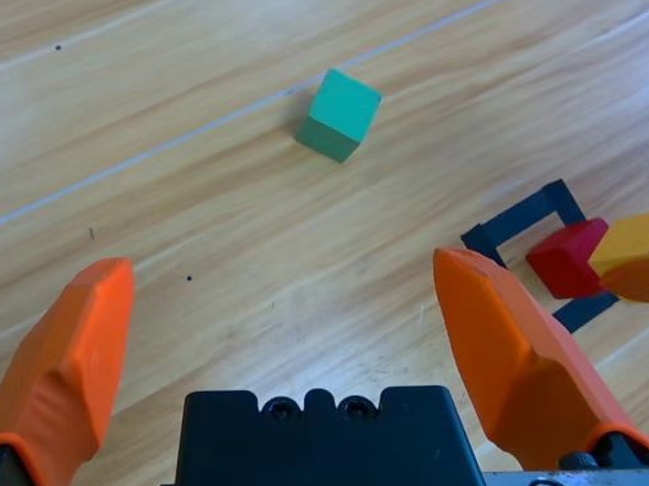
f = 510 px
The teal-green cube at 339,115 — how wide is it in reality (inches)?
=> Looks like 1.6in.
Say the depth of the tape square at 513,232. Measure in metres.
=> Approximately 0.380m.
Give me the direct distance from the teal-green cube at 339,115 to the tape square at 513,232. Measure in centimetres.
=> roughly 16.5cm
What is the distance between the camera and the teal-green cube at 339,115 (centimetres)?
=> Depth: 33.1cm.
